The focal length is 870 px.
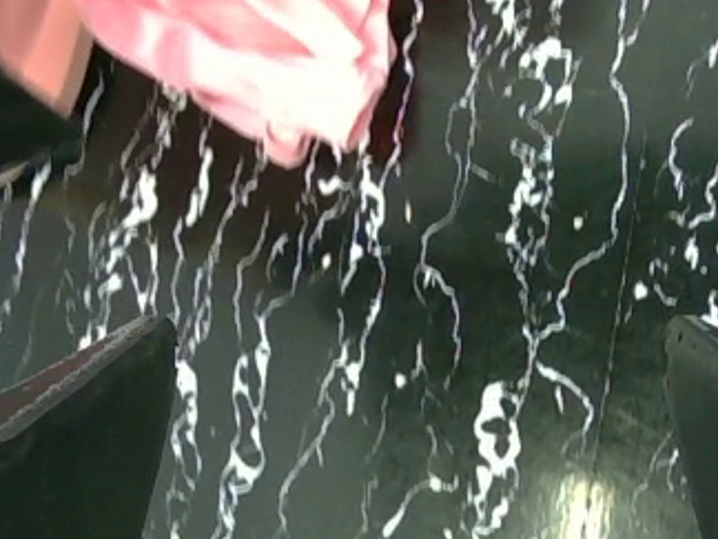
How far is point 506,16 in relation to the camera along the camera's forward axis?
49.0 centimetres

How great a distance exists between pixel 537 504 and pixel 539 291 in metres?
0.103

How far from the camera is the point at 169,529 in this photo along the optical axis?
0.532m

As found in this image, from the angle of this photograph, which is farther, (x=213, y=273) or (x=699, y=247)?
(x=213, y=273)

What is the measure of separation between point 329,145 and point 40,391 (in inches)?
17.21

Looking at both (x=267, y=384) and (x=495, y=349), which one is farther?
(x=267, y=384)

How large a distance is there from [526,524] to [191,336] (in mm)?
251

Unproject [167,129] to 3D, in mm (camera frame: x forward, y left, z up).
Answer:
(628, 136, 100)

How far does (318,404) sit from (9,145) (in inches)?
8.26

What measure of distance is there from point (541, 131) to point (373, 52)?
0.115 m

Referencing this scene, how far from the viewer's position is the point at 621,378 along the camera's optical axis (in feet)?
1.320

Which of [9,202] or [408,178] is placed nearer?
[408,178]

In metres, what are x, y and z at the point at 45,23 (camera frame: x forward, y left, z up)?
(0.697, 0.248, 0.196)

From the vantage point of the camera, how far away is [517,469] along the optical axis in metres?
0.420

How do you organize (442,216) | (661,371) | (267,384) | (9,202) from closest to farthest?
(661,371)
(442,216)
(267,384)
(9,202)

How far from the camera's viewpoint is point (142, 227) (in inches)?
24.22

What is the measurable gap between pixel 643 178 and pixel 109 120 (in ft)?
1.371

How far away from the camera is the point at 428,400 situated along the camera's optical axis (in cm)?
45.6

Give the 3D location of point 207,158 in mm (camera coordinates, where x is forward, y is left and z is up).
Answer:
(598, 102, 76)

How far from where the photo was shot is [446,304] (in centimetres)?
46.5

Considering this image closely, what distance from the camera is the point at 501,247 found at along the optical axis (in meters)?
0.455

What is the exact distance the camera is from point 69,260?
2.129ft

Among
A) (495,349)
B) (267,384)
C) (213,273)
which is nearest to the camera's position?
(495,349)
